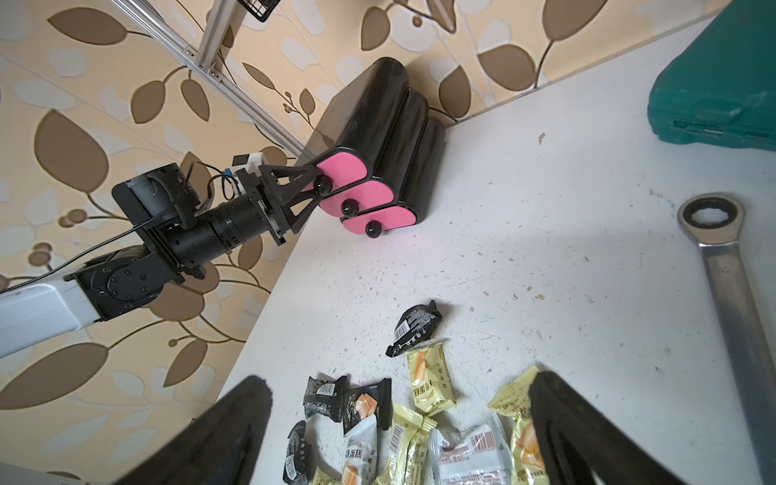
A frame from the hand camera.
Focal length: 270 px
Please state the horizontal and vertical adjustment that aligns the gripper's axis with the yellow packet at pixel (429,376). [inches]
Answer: right: 1.5; down: 6.8
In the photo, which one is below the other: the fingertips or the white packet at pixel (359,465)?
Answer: The white packet at pixel (359,465)
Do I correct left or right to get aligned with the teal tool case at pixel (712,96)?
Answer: right
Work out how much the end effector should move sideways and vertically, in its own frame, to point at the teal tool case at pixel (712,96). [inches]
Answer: right: 9.9; up: 3.4
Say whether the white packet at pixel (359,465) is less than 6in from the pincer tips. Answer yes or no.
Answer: No
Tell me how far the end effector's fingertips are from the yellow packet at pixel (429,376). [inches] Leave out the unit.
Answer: 8.9
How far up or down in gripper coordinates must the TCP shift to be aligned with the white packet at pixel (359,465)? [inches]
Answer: down: 9.8
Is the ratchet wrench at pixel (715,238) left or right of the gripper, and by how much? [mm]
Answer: right: 248
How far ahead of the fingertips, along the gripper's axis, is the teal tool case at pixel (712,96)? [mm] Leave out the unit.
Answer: 178
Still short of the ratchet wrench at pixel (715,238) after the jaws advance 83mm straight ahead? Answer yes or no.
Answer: Yes
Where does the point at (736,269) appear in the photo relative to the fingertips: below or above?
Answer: Above
